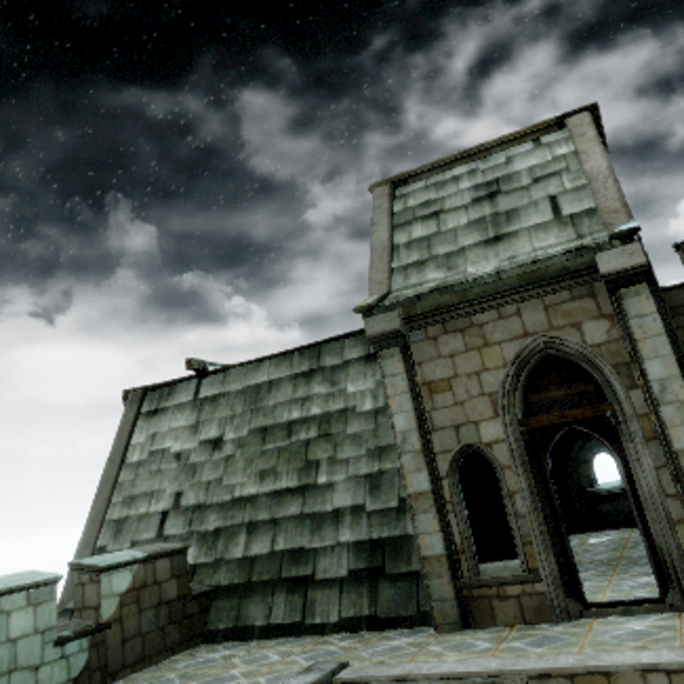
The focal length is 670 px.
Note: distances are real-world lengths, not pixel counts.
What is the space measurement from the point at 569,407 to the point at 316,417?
5968 millimetres

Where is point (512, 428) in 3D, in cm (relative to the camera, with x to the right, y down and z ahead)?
(253, 122, 1080)

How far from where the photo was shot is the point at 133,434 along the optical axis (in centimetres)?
1760

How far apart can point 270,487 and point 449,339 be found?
546cm

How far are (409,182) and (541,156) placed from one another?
2768mm

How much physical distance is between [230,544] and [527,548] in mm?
6133

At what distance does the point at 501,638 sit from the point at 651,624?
185cm

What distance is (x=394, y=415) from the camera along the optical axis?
11.4 metres

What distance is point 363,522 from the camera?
1305cm

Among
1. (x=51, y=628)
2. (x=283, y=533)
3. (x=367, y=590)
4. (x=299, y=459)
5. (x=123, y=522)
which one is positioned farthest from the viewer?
(x=123, y=522)

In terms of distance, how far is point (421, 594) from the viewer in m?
11.8

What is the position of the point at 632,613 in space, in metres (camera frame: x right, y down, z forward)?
(3.79, 3.49, 10.04)

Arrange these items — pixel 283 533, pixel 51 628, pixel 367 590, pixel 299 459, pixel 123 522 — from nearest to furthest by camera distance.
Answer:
pixel 51 628 → pixel 367 590 → pixel 283 533 → pixel 299 459 → pixel 123 522

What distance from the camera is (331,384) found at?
50.9ft

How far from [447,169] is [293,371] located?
596 cm

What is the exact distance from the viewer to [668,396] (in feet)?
32.4

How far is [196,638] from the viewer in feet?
42.5

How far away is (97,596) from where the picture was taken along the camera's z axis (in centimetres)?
1110

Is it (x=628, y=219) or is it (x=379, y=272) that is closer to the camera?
(x=628, y=219)

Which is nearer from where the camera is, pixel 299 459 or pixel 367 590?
pixel 367 590

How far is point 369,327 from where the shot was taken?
37.8 ft

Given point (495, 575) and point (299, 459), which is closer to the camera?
point (495, 575)

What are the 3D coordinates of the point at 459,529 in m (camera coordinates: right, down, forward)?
(1.71, 2.71, 10.91)
